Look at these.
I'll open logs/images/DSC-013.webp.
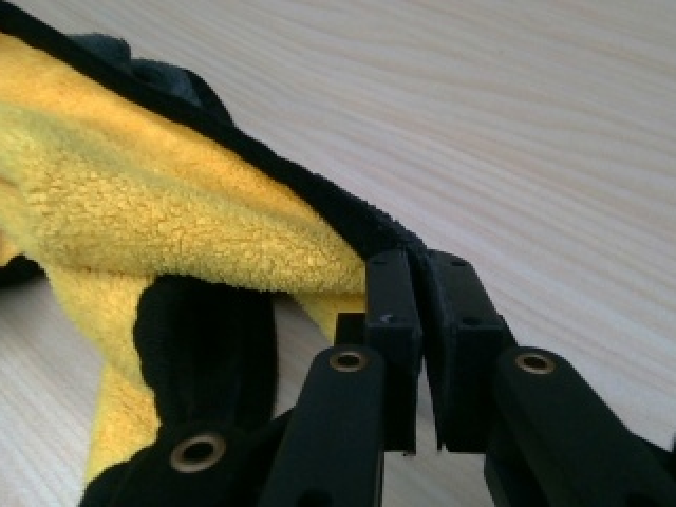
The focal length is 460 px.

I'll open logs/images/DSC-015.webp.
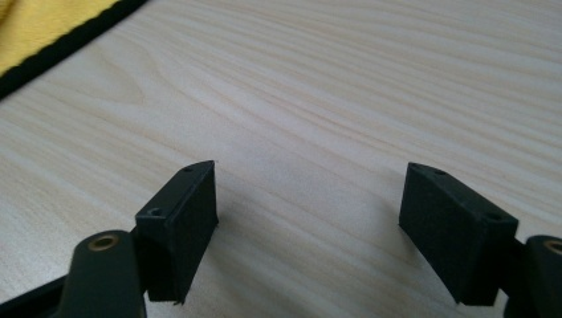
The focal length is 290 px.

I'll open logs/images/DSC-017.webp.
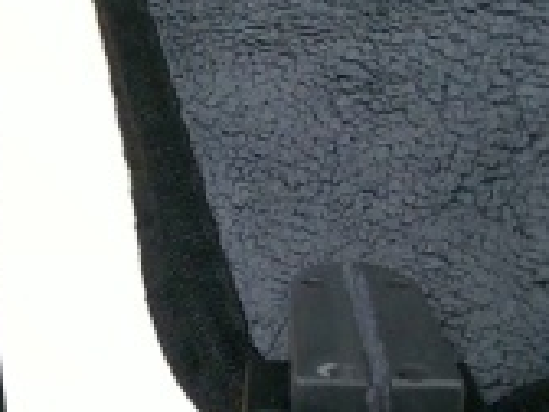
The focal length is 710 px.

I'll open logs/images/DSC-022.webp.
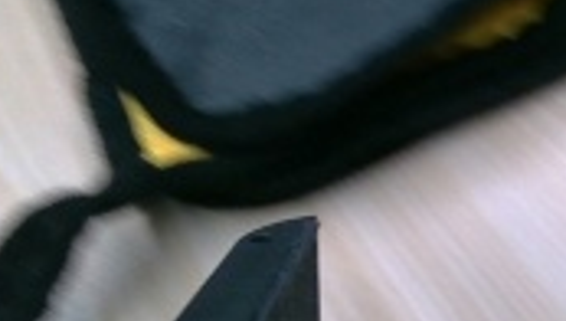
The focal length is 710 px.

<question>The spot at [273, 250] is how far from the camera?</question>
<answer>89 mm.</answer>
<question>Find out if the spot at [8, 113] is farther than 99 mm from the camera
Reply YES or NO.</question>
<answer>YES.</answer>
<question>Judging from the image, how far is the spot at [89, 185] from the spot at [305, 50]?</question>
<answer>60 mm.</answer>
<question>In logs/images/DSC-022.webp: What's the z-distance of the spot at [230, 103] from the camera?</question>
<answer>172 mm.</answer>
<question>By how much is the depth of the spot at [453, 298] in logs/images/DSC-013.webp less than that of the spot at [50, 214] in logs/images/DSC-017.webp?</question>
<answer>58 mm.</answer>
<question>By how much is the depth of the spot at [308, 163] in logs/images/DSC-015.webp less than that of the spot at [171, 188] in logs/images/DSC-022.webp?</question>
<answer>46 mm.</answer>
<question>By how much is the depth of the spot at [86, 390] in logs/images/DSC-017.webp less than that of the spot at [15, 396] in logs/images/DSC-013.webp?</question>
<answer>34 mm.</answer>
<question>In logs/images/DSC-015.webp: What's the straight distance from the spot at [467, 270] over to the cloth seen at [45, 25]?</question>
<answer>221 mm.</answer>
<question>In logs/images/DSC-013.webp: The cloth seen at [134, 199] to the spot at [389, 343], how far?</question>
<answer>85 mm.</answer>
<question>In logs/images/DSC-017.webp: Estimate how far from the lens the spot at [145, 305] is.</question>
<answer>107 mm.</answer>
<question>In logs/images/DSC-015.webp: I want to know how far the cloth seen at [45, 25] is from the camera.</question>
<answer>160 mm.</answer>
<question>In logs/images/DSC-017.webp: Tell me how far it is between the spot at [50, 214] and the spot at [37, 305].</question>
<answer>19 mm.</answer>
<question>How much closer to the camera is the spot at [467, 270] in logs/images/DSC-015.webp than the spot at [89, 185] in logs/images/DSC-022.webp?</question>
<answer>114 mm.</answer>
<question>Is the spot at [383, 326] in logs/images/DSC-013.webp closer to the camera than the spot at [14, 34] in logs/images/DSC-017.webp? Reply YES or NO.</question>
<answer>YES.</answer>
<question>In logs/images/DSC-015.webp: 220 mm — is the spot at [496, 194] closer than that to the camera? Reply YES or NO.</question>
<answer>YES.</answer>
